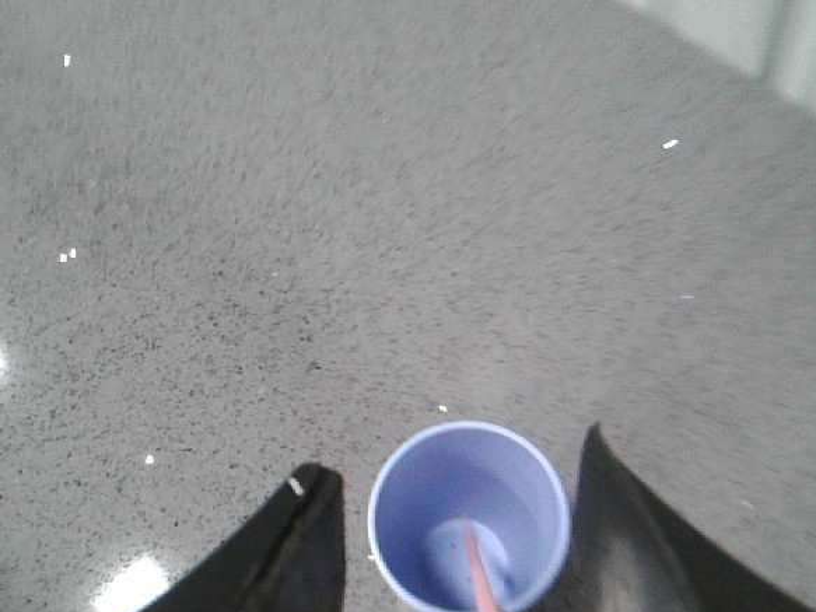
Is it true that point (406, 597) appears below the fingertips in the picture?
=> Yes.
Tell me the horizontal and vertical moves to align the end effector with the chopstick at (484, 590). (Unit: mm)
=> Move the gripper 11 millimeters to the right and 111 millimeters down.
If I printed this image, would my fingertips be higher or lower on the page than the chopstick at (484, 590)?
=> The fingertips are higher in the image.
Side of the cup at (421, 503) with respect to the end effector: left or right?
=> Left!
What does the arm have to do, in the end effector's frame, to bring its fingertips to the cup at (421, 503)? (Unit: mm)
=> In the end effector's own frame, reaching the cup at (421, 503) takes a move of 14 millimeters to the left, 125 millimeters down and 177 millimeters forward.
